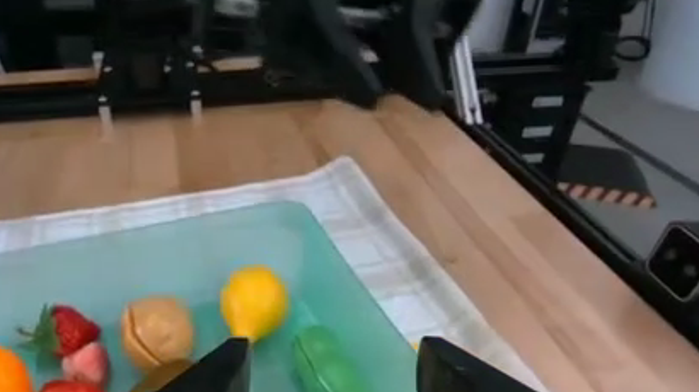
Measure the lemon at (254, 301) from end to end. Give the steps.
True span ≈ 4.2 cm
Opposite edges: (224, 316), (284, 287)
Apparent span = √((284 − 224)² + (316 − 287)²) = 67 px
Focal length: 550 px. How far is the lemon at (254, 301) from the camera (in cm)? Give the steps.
Distance from the camera = focal length × true span / apparent span = 550 × 4.2 / 67 = 34.5 cm
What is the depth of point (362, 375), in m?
0.31
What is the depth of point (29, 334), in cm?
33.1
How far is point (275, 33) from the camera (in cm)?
31.4
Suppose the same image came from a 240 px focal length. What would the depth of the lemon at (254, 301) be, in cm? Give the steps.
Distance from the camera = focal length × true span / apparent span = 240 × 4.2 / 67 = 15.0 cm
